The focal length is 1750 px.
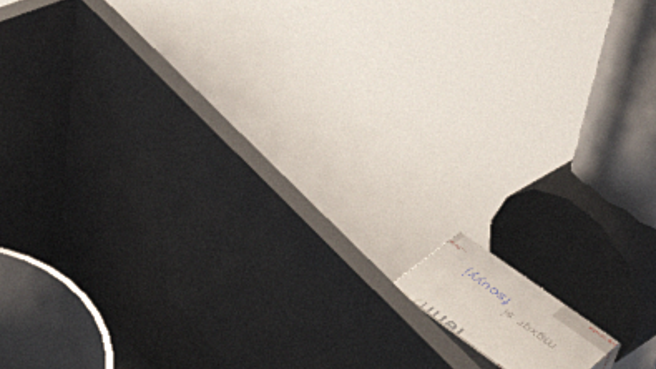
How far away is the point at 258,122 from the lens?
125.2 cm

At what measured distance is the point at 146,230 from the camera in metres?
1.01

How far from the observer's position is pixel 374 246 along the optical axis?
117.8cm

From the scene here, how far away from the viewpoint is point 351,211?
1199mm

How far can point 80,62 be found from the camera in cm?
99.9

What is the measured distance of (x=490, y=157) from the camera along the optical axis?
126.1 centimetres

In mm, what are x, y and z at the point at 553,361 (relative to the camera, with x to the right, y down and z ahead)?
(111, 87, 878)

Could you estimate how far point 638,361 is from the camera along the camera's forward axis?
1.03m

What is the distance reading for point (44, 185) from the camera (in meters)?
1.06

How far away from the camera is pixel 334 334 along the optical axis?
2.903 ft

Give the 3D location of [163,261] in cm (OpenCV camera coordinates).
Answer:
(-9.5, 4.5, 100.5)

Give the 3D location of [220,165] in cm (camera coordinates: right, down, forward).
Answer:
(-5.7, -1.0, 91.5)
